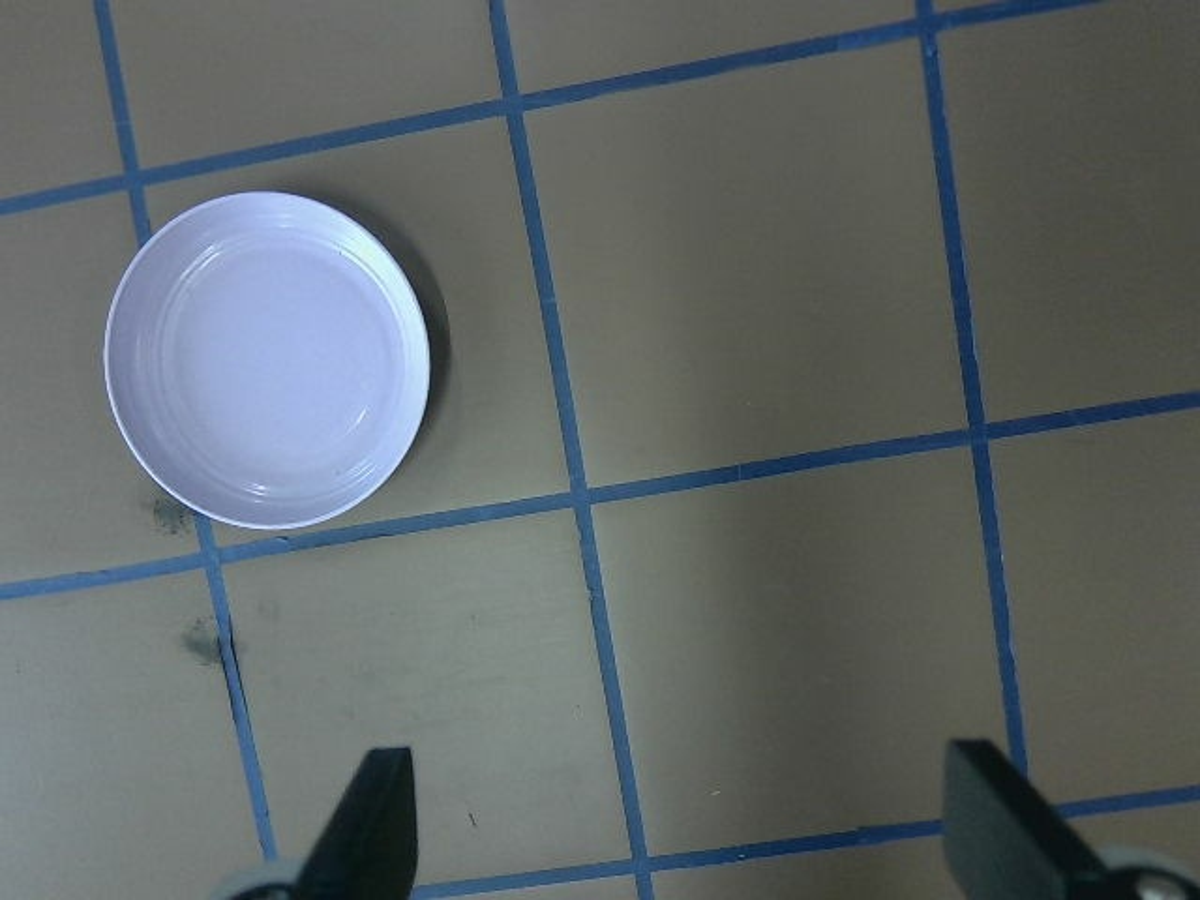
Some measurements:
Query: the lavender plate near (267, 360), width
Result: Around 198 millimeters, I'd say.
